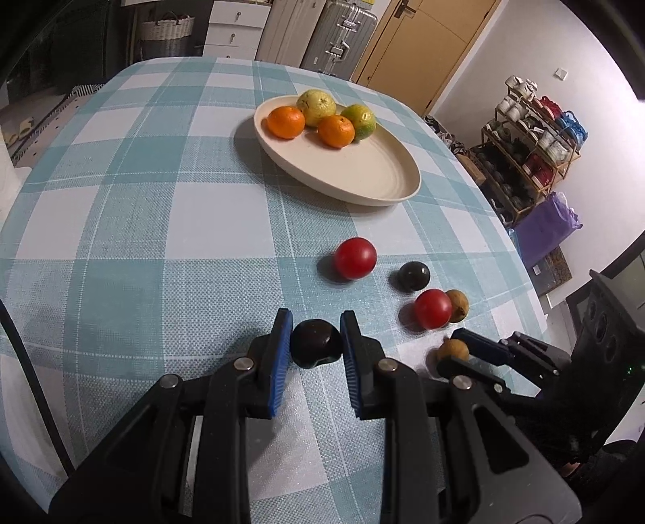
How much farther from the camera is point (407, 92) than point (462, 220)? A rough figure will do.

1660 mm

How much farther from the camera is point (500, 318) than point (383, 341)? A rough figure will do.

61 mm

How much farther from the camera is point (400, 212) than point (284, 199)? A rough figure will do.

49 mm

